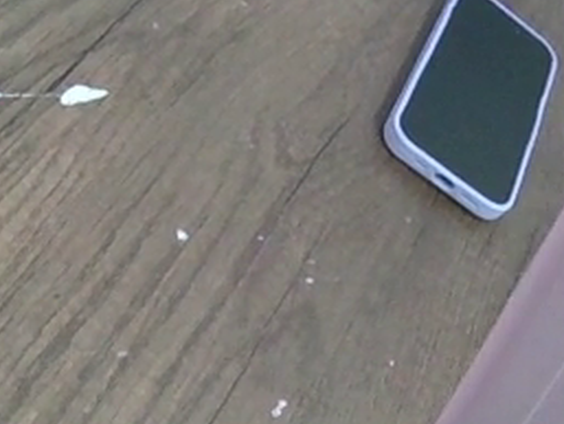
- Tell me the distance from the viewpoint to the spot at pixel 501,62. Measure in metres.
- about 0.488m
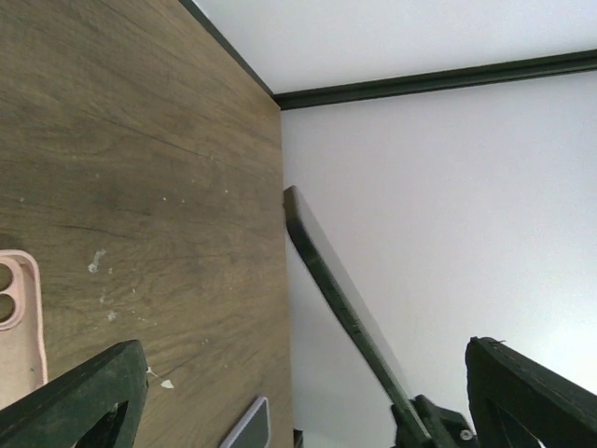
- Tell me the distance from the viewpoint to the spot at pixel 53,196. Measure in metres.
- about 0.246m
